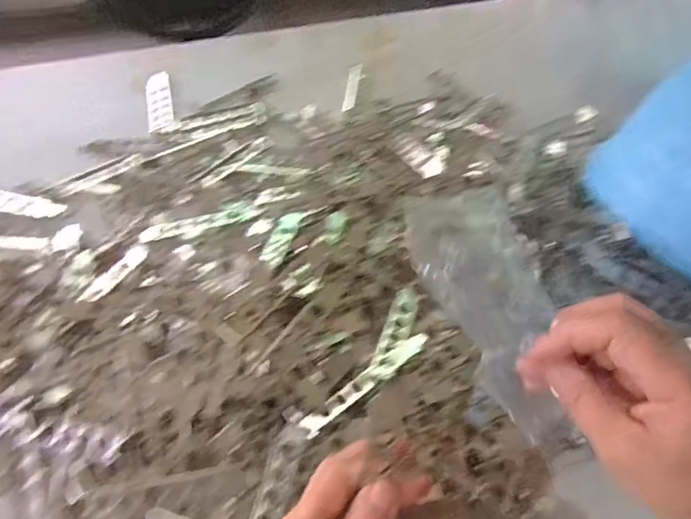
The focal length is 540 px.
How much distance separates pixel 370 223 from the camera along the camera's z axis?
521 millimetres

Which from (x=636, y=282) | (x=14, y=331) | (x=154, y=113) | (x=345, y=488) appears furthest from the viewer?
(x=154, y=113)

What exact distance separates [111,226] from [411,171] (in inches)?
12.36

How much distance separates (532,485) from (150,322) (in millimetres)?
327

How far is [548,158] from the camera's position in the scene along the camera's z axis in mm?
633

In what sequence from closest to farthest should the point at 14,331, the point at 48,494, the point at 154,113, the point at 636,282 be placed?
the point at 48,494
the point at 14,331
the point at 636,282
the point at 154,113

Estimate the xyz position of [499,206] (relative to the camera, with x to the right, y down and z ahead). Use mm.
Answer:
(157, -54, 551)

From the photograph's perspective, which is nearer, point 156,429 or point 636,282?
point 156,429

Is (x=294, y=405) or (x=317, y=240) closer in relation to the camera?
(x=294, y=405)

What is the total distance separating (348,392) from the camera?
1.351ft

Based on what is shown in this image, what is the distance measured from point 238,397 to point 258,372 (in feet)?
0.076

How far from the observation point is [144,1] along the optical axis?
1.143 m

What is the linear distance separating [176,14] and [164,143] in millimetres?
707

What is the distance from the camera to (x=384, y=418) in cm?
40.9

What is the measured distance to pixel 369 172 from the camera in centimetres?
58.1

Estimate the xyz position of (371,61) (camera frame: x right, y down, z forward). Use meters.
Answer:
(0.035, -0.271, 0.740)

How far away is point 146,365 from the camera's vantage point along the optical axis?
1.372 ft

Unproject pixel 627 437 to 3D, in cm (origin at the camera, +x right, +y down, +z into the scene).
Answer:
(14.8, 9.3, 28.3)

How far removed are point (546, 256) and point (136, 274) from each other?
39.1cm

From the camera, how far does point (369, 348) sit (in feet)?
1.488

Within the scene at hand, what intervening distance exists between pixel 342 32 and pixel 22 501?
656mm

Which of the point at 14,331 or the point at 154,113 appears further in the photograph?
the point at 154,113

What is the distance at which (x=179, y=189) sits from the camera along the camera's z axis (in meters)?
0.568
